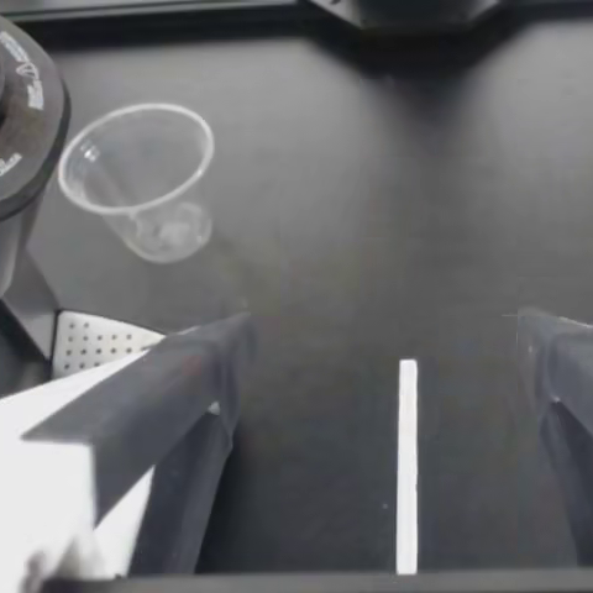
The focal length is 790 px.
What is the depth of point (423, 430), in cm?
42.4
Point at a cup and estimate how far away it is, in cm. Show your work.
Pixel: (132, 169)
Endpoints: (133, 251), (138, 105)
Size in pixels = sqrt((138 - 133)^2 + (251 - 105)^2) = 146 px
Actual size: about 9.2 cm
Distance from the camera = focal length * actual size / size in pixels = 790 * 9.2 / 146 = 49.8 cm
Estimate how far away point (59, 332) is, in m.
0.449
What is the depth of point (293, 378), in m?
0.450
